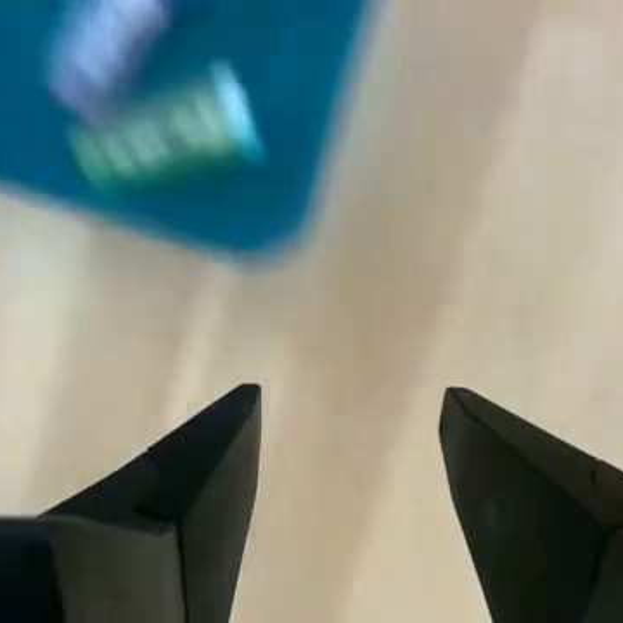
> Would a 6.9 inches advance of the TCP along its approach vector fall short of the purple vial? Reply YES or NO.
NO
> Sideways adjustment for the purple vial?
left by 3.1 inches
